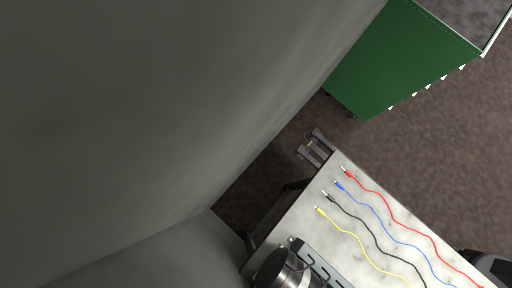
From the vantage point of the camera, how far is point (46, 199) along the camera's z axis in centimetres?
11.3

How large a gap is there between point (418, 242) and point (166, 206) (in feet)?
2.98

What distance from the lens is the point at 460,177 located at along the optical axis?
1814 mm

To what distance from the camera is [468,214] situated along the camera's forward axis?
5.699 ft

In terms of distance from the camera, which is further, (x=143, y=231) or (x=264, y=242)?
(x=264, y=242)

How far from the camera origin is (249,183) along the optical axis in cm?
160.8

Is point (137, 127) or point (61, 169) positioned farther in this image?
point (137, 127)

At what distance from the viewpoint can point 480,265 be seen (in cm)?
139.0

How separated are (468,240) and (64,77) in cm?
252.7

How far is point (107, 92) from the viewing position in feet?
0.31

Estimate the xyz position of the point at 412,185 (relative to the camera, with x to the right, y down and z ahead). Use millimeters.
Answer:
(1309, 347, 1748)

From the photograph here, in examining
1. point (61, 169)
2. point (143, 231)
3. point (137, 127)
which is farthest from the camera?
point (143, 231)

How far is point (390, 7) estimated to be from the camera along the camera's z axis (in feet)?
3.28

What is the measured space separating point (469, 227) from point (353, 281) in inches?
68.22

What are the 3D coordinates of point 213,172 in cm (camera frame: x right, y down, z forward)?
(-10.2, 6.8, 50.0)

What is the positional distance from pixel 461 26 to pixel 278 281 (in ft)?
4.23

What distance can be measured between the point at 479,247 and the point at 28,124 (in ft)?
8.55

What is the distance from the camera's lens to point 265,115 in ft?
1.69

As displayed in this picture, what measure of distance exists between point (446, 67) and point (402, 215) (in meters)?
0.78

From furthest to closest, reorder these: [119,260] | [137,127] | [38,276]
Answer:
[119,260] → [38,276] → [137,127]

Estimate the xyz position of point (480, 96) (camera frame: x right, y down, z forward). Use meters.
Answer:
(2.211, -0.468, 2.058)

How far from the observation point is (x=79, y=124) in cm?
9.6
